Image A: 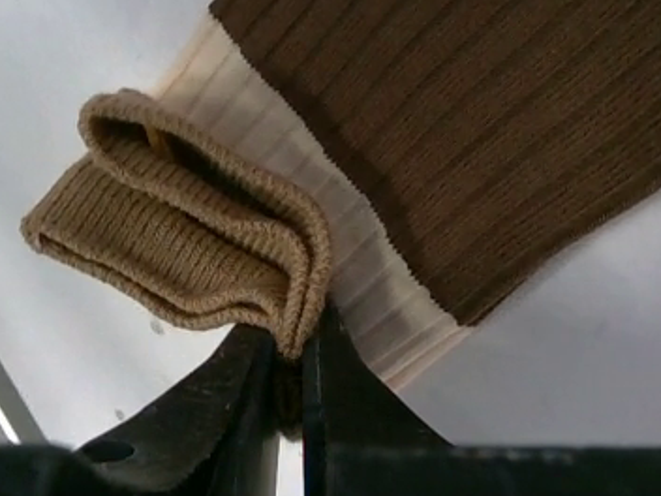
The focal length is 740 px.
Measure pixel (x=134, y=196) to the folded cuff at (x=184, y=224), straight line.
0.4 inches

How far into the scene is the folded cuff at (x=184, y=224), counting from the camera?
5.1 inches

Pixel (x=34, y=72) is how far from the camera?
7.5 inches

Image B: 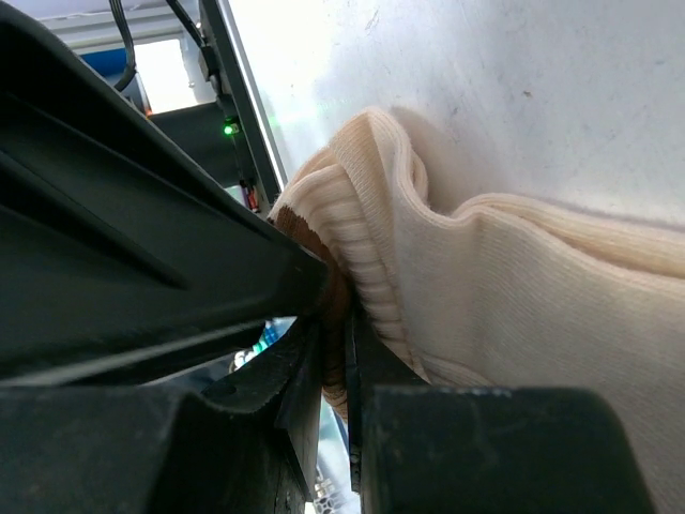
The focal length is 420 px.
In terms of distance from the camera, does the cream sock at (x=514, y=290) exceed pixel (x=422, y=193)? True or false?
false

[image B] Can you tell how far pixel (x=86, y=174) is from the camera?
3.3 inches

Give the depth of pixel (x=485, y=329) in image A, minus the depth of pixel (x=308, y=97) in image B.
-1.5 inches

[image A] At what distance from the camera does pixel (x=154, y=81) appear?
6.5 inches

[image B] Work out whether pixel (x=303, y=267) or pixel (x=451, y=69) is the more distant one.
pixel (x=303, y=267)

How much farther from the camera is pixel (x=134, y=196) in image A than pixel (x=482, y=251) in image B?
1.8 inches

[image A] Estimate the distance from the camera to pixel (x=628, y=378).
4.9 inches

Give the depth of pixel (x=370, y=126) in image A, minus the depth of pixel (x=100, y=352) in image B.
2.2 inches

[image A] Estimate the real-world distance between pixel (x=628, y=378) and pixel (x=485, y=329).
1.0 inches

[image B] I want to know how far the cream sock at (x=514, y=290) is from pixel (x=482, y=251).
0.4 inches

